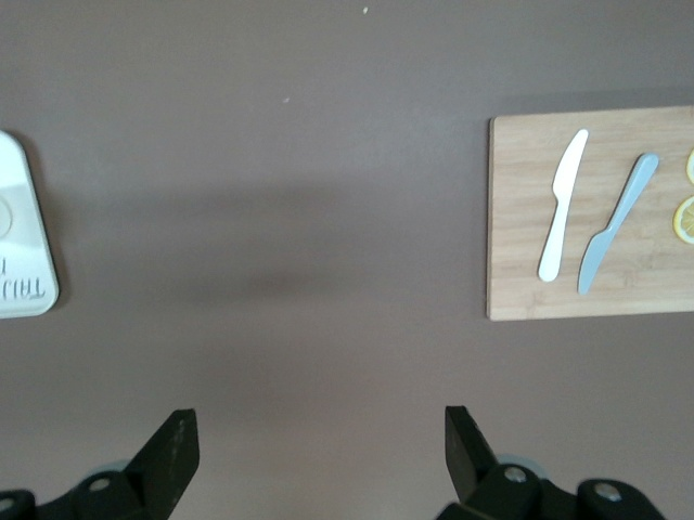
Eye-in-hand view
The actual distance between the point at (x=80, y=466) and the point at (x=433, y=281) is close to 54 cm.
A string stretched from the point at (x=31, y=300) to the point at (x=61, y=411) would measure 16 cm.
Comparing the point at (x=398, y=111) and the point at (x=398, y=494), the more distant object is the point at (x=398, y=494).
In this photo, of the point at (x=194, y=153) and the point at (x=61, y=411), the one closer to the camera is the point at (x=194, y=153).
From where the picture was taken, the point at (x=80, y=466) is about 58 cm away.
The point at (x=398, y=494) and the point at (x=194, y=153) are 52 cm apart.
From where the picture was taken, the point at (x=31, y=300) is about 52 cm away.
From the viewpoint of this photo, the point at (x=433, y=281) is 51 cm away.
